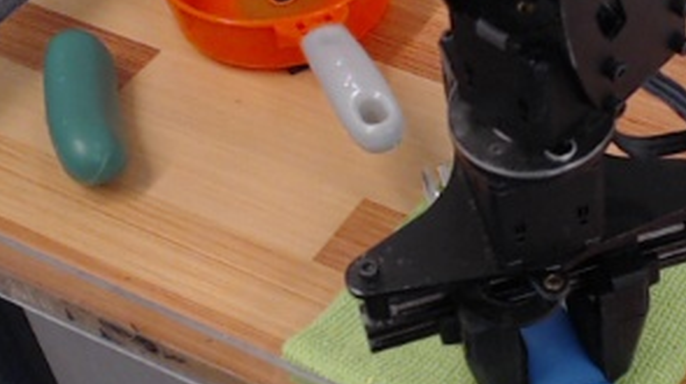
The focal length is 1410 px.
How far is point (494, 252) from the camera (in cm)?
35.5
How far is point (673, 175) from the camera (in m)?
0.37
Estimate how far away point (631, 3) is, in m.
0.29
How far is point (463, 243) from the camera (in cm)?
36.0
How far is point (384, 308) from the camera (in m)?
0.36
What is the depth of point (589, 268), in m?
0.38
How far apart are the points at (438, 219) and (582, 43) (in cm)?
9.6
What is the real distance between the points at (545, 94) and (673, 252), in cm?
9.7
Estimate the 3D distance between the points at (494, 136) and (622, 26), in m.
0.04
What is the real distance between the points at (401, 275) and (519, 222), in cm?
3.6
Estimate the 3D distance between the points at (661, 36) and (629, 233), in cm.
6.8
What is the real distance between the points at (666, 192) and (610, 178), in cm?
1.5
